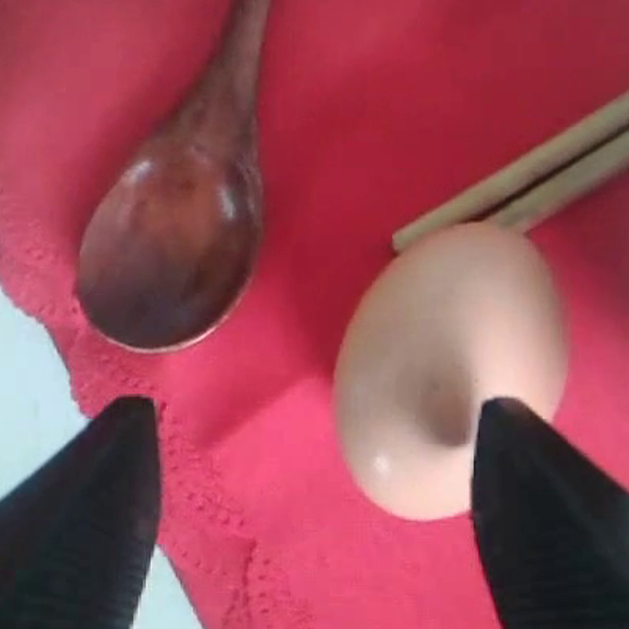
Q: In the gripper frame, what is the left/right and up/down move toward the red cloth seen at [450, 25]? I need it in centimeters. Format: JSON Use signs: + is left and down.
A: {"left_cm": -3.0, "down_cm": -5.7}
Q: Still short of the red cloth seen at [450, 25] after the jaws advance 10 centimetres straight ahead? Format: JSON
A: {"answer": false}
